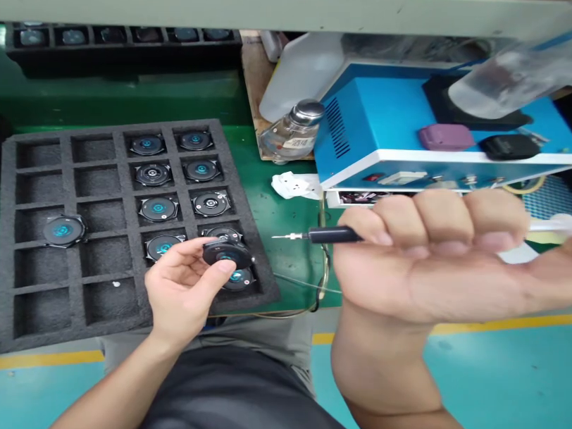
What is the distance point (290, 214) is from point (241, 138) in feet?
0.646

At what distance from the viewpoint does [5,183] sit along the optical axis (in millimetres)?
194

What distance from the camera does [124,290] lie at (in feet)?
0.751

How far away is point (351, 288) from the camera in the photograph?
0.195 meters

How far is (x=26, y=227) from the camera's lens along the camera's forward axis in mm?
202

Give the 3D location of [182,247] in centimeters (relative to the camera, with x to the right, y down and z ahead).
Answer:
(-9.8, 4.3, 20.4)

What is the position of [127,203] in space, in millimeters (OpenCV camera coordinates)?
(-201, -21, 250)

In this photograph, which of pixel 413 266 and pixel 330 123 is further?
pixel 330 123

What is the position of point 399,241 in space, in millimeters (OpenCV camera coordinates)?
(62, 21, 163)

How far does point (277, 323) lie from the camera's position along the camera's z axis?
494 millimetres

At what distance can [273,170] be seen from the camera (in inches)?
15.65

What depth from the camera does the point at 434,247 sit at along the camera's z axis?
0.540 ft

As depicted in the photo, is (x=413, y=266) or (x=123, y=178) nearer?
(x=413, y=266)

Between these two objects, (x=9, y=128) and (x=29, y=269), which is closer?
(x=29, y=269)

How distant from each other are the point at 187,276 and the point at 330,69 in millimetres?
375

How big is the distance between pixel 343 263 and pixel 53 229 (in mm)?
308

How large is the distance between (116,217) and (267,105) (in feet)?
1.048

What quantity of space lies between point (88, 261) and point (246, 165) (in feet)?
0.994

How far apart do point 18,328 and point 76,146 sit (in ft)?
1.042

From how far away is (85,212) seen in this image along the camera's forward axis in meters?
0.238

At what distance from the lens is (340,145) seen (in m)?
0.342
